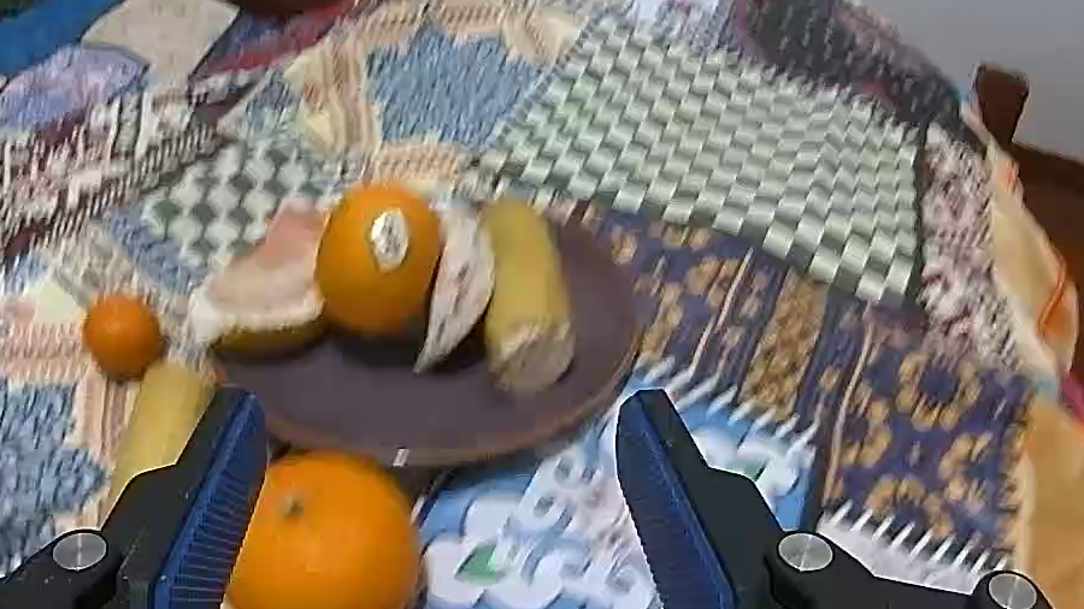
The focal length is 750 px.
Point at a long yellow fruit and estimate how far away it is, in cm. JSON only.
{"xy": [528, 321], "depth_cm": 28.8}
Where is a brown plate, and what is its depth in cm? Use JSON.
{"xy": [327, 397], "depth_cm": 29.8}
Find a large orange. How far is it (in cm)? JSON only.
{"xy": [327, 561], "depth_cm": 20.2}
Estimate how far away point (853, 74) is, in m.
0.504
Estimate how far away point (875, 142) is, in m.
0.455
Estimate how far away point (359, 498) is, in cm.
21.7
